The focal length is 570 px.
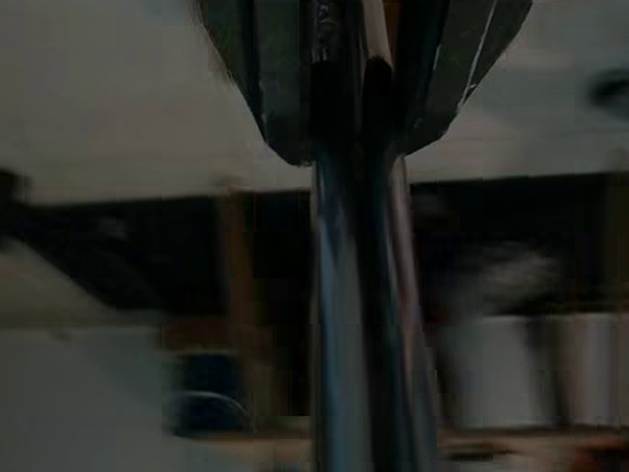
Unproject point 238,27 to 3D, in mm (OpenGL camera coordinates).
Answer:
(-9, 25, -68)

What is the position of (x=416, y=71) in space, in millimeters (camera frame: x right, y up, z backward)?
(14, 23, -78)

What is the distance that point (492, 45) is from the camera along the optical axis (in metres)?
0.08

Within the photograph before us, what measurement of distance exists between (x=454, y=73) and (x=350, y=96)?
0.68 inches

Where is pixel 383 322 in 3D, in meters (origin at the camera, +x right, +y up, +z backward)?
(0.009, -0.011, -0.076)

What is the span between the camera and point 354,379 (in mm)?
73

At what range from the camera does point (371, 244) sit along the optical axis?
0.263 ft

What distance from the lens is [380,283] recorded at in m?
0.08

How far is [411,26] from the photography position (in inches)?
2.91

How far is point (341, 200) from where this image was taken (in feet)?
0.27

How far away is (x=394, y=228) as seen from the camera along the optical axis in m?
0.08

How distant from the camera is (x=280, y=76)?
0.08m

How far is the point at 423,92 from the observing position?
0.266 feet
